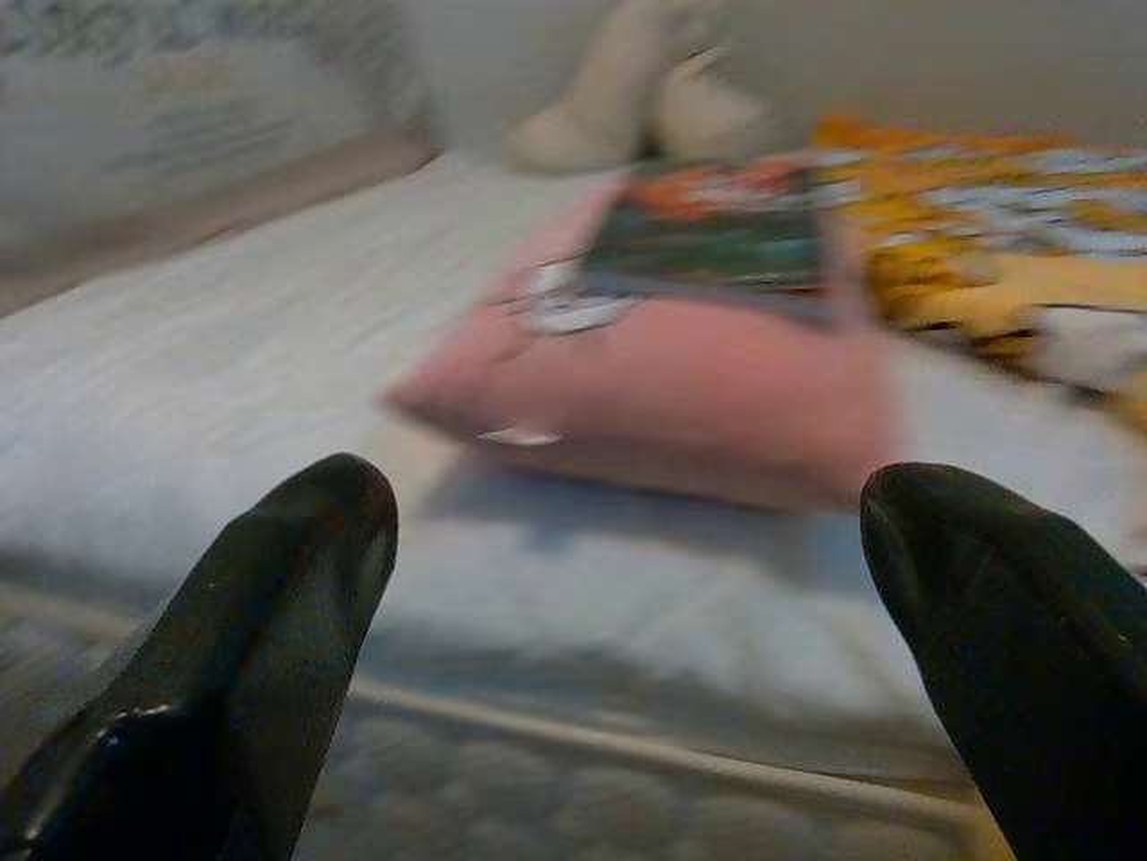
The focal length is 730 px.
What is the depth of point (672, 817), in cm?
41.2
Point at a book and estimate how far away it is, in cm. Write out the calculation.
Position in the image: (723, 232)
Edges: (606, 217), (823, 242)
Size in pixels = √((823 − 606)² + (242 − 217)²) = 218 px
Actual size ≈ 14.7 cm
Depth = focal length × actual size / size in pixels = 730 × 14.7 / 218 = 49.2 cm
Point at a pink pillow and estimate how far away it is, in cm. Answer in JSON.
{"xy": [699, 399], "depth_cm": 37.9}
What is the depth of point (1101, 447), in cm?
46.3
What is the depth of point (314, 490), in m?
0.087
